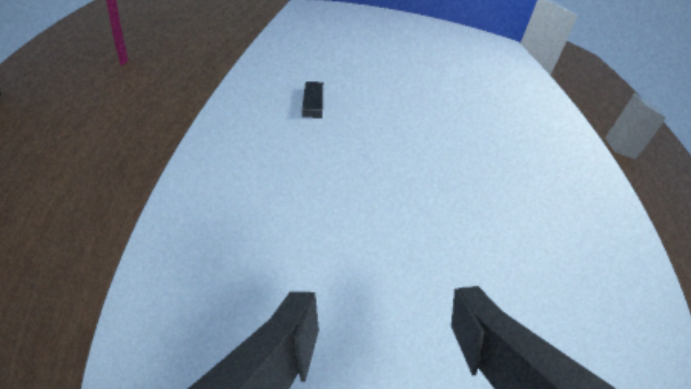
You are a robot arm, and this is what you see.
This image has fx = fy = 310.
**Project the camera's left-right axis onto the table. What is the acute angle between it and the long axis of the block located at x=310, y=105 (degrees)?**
87 deg.

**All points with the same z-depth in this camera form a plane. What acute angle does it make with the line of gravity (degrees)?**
49 deg.

